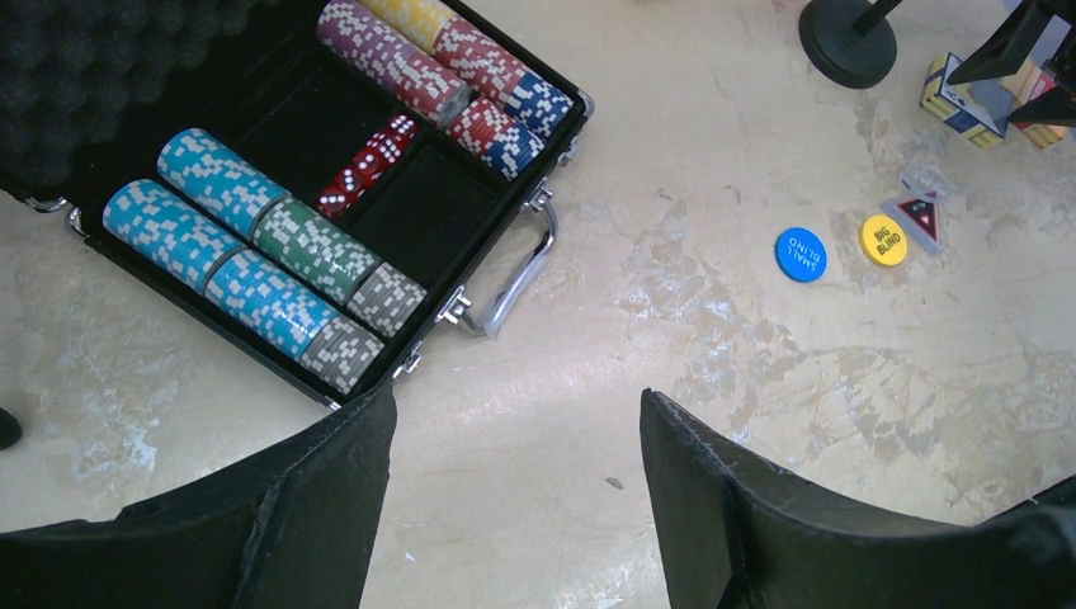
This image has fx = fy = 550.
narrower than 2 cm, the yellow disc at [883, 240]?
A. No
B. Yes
A
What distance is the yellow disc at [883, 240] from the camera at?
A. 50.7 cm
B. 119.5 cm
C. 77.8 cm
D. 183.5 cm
A
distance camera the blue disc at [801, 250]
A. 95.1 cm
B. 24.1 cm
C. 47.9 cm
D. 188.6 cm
C
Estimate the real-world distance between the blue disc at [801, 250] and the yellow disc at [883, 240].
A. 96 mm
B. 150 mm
A
